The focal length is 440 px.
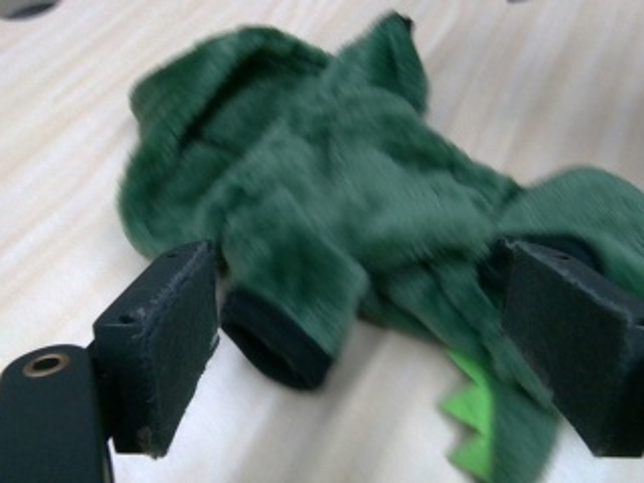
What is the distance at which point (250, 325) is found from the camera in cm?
14.6

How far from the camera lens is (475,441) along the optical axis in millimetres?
157

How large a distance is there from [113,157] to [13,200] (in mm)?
51

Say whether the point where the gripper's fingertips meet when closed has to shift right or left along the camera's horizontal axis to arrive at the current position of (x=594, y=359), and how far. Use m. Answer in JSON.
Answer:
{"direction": "right", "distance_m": 0.036}

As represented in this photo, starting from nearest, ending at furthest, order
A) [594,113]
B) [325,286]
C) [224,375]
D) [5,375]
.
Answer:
[5,375]
[325,286]
[224,375]
[594,113]

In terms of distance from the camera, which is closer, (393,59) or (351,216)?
(351,216)

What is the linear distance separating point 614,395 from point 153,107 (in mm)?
202

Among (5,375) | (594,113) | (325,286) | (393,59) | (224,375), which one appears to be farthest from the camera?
(594,113)

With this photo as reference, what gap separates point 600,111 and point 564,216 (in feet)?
0.445

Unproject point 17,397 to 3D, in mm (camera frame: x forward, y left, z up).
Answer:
(58, 41, -21)

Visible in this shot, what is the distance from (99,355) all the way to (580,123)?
0.271 m

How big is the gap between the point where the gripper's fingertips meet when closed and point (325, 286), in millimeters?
40

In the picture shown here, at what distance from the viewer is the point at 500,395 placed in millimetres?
160

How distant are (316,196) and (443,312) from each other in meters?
0.066

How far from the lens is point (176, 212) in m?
0.187

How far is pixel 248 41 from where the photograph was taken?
205 mm

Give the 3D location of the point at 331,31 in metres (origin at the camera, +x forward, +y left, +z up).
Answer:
(0.286, -0.006, 0.138)

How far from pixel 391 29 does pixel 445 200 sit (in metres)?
0.088

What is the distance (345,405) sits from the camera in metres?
0.168

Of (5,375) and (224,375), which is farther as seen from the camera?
(224,375)

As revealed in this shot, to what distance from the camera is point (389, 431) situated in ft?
0.539

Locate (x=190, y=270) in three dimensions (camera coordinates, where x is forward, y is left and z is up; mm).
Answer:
(84, 25, -6)

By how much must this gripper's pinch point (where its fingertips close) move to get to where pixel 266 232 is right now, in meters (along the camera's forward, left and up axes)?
(0.042, 0.029, 0.011)

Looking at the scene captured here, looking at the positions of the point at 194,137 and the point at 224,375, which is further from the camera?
the point at 194,137

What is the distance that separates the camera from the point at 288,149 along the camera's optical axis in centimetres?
17.6

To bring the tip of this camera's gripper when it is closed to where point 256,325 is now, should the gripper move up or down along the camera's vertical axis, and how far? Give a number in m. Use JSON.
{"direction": "down", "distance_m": 0.020}

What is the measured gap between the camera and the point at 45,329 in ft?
0.593
